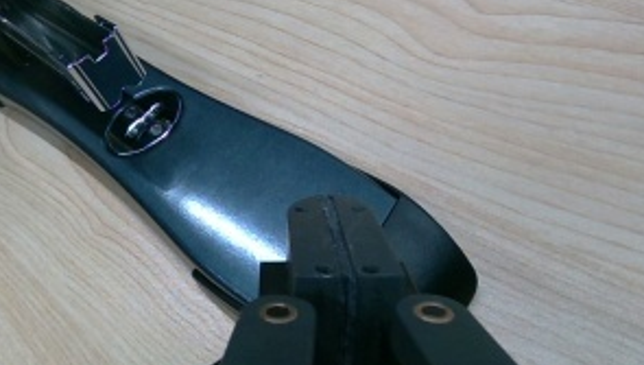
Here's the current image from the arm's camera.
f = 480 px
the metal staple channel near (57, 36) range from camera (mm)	142
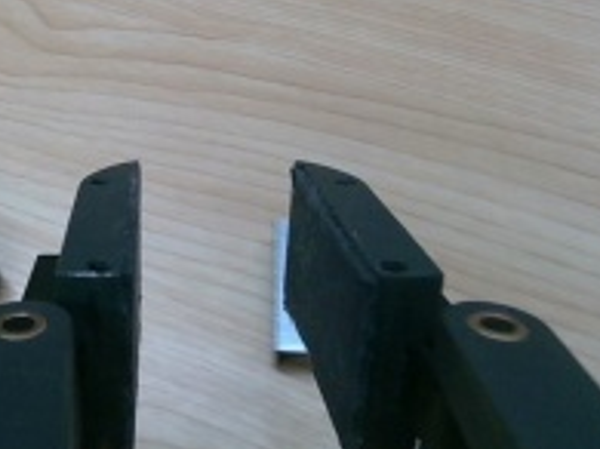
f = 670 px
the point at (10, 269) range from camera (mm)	172
